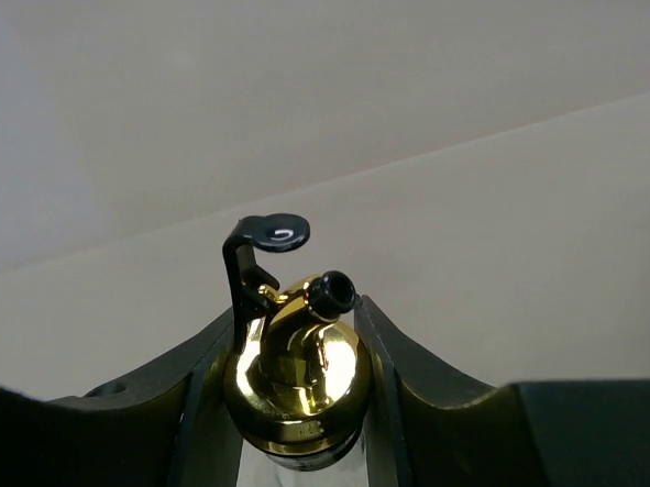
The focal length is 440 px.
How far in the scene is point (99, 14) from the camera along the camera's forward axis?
39.4cm

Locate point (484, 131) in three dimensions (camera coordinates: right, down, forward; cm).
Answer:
(17.8, -12.5, 48.7)

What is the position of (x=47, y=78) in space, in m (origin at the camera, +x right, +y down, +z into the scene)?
(-0.270, -0.161, 0.418)

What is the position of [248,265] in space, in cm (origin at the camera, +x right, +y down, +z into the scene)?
(-1.9, 0.5, 10.8)

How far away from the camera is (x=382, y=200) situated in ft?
1.553

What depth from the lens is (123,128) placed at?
0.451 meters

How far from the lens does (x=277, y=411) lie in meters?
0.096

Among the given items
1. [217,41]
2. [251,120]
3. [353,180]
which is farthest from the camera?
[353,180]

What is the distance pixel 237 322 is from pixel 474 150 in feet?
1.436

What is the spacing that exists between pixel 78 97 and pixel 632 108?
58.1 centimetres

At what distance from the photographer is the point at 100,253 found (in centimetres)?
51.2

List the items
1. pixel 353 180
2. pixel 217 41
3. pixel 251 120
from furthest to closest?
1. pixel 353 180
2. pixel 251 120
3. pixel 217 41

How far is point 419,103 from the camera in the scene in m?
0.468

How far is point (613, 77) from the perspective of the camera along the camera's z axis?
1.539ft

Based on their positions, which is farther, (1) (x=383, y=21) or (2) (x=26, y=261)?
(2) (x=26, y=261)

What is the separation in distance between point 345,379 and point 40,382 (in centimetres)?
47.1

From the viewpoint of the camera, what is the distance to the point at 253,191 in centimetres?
50.2

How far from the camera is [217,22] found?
407mm

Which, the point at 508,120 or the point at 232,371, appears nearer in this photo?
the point at 232,371

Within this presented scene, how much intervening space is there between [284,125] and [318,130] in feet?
0.121

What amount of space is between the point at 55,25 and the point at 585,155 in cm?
53.3

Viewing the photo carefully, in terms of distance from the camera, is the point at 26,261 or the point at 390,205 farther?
the point at 26,261

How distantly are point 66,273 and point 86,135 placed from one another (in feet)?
0.554
